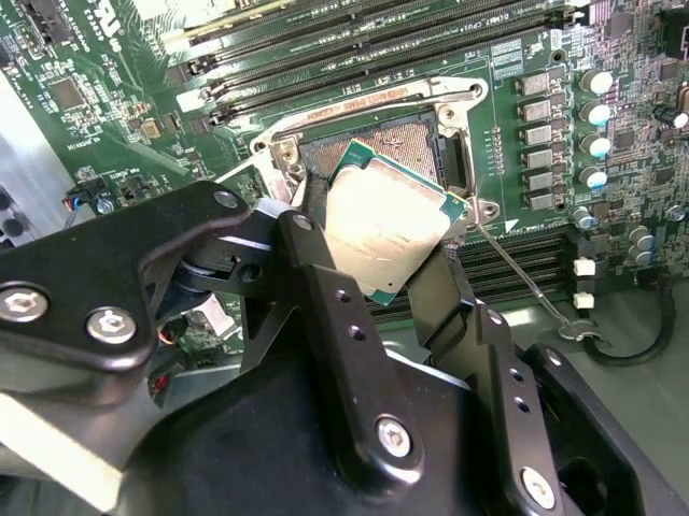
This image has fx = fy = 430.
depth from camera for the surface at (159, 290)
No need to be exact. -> approximately 4 in
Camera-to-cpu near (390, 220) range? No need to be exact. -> approximately 6 in
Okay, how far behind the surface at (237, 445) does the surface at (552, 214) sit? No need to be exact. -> approximately 6 in
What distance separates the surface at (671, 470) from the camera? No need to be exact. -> approximately 6 in
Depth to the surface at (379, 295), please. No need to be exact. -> approximately 6 in
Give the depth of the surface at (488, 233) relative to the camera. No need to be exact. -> approximately 8 in
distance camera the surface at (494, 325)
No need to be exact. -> approximately 5 in
